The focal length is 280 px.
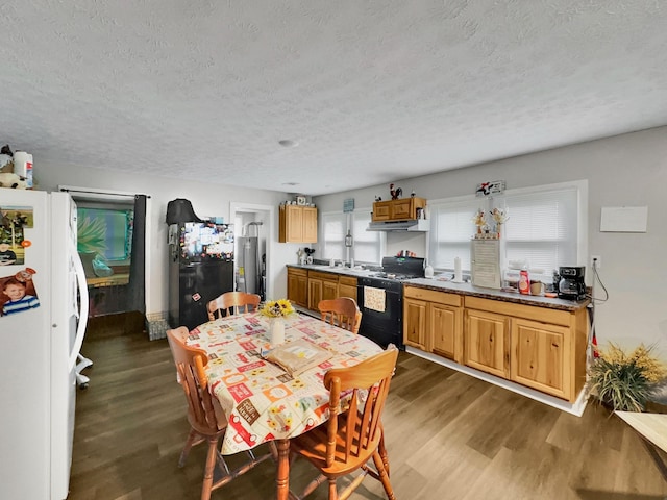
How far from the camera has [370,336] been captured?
3959 millimetres

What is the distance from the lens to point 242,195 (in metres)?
5.03

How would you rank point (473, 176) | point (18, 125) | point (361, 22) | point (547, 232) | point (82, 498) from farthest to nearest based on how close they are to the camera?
point (473, 176), point (547, 232), point (18, 125), point (82, 498), point (361, 22)

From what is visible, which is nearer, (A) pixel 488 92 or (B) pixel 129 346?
(A) pixel 488 92

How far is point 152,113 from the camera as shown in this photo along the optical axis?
6.93ft

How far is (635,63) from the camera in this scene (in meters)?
1.49

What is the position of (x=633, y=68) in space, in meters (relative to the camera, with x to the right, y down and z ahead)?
(1.63, -0.99, 1.54)

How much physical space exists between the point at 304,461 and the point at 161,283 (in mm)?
3556

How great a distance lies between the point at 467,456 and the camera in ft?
6.08

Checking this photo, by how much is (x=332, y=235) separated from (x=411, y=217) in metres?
2.06

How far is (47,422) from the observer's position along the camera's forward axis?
144 cm

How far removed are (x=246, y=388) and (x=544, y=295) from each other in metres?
2.83

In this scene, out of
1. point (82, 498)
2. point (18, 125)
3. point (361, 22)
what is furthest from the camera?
point (18, 125)

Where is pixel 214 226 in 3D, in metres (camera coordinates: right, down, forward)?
(-1.72, -0.34, 4.07)

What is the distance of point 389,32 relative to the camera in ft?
4.24

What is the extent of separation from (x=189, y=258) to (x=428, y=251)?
10.9 feet

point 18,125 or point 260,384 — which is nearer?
point 260,384

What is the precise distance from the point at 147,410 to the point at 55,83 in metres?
2.41

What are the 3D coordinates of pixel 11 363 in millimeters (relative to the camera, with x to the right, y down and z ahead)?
(-1534, 540, 1344)

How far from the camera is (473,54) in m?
1.44

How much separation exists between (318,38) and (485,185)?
9.11 feet

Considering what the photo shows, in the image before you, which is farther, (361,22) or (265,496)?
(265,496)

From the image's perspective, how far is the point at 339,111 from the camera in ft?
6.89
